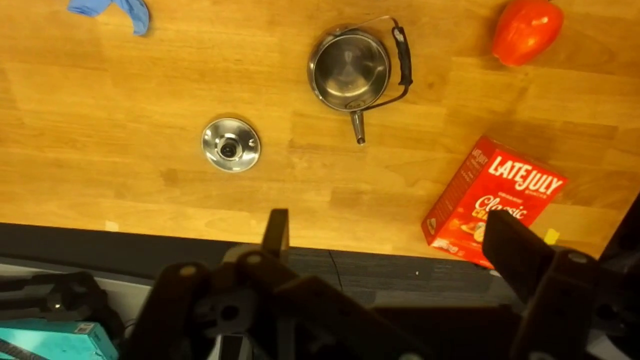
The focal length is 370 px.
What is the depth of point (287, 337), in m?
0.097
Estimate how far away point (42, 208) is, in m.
0.667
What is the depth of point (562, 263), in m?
0.112
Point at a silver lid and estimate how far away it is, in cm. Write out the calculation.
Position in the image: (230, 138)
Endpoints: (202, 145), (259, 145)
Size in the image = 259 − 202 = 57 px
Real size ≈ 9.3 cm
Distance = focal length × real size ÷ size in the image = 370 × 9.3 ÷ 57 = 60.4 cm
